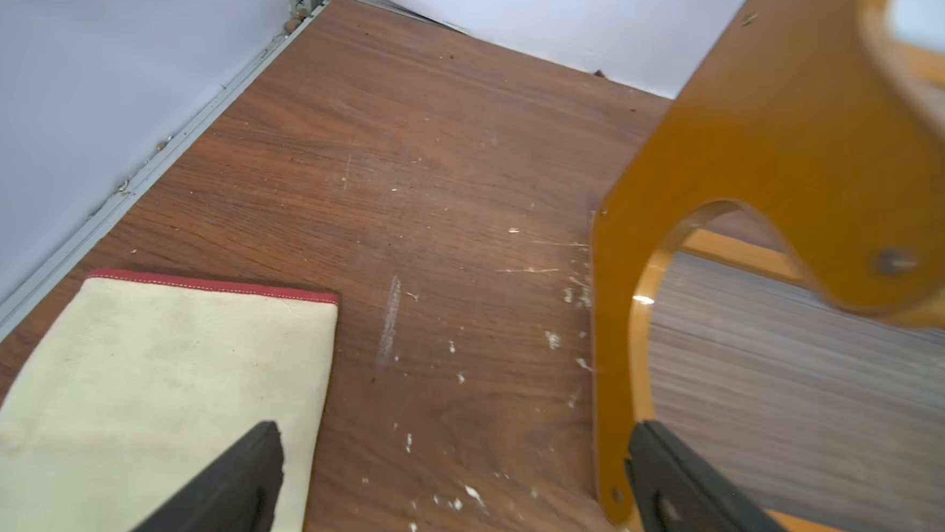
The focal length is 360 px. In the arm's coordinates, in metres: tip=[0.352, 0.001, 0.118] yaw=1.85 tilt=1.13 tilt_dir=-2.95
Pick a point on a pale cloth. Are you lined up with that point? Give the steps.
Pale cloth: at (158, 367)
Where the gripper would land, going straight down: (413, 483)
Offset right in the picture ≈ -0.126 m
Offset up in the picture ≈ 0.041 m
Picture right, in the arm's axes = (cos(yaw), sin(yaw)) = (cos(1.85), sin(1.85)) = (-0.276, 0.961)
Picture up, in the arm's axes = (-sin(yaw), cos(yaw)) = (-0.961, -0.276)
Move = offset right × picture right + offset up × picture up = -0.126 × (-0.276, 0.961) + 0.041 × (-0.961, -0.276) = (-0.005, -0.132) m
New position = tip + move = (0.352, 0.001) + (-0.005, -0.132) = (0.347, -0.131) m
Length of the move = √((-0.005)² + (-0.132)²) = 0.132 m
Lined up (within 0.02 m)? 0.132 ≥ 0.02, so no
